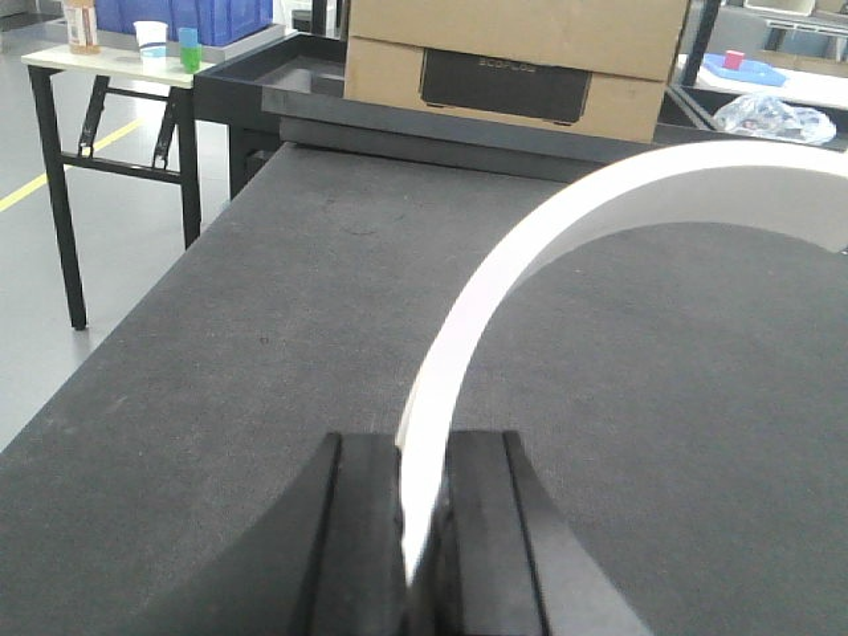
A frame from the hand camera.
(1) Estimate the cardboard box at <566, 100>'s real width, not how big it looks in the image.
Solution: approximately 0.085 m
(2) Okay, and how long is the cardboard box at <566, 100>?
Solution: approximately 0.456 m
